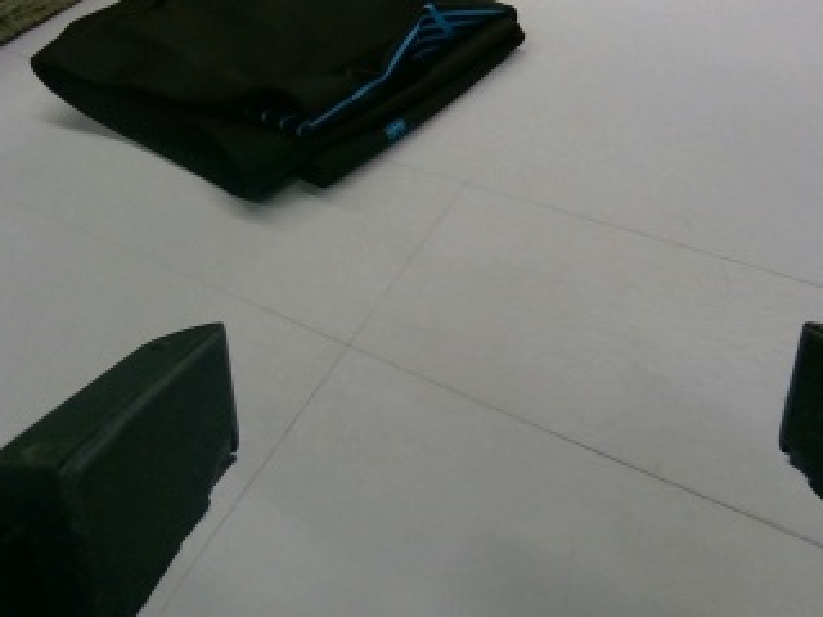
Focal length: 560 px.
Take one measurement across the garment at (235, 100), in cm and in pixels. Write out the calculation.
Actual span ≈ 20.0 cm
Edges: (63, 100), (453, 100)
Apparent span = 453 − 63 = 390 px
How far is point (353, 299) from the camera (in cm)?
21.4
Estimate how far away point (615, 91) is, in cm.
28.4
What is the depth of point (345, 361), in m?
0.20
